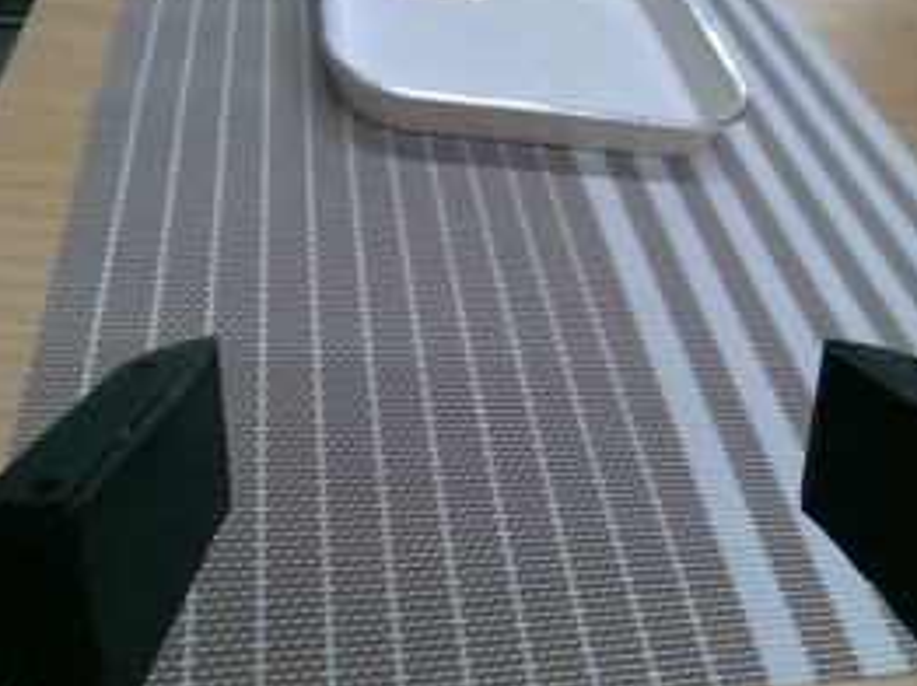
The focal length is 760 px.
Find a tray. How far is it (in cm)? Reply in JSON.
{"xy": [516, 33], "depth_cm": 30.1}
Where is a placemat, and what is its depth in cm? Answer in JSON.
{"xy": [519, 323], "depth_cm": 20.4}
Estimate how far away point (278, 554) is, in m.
0.152
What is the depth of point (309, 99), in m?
0.248
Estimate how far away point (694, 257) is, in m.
0.236
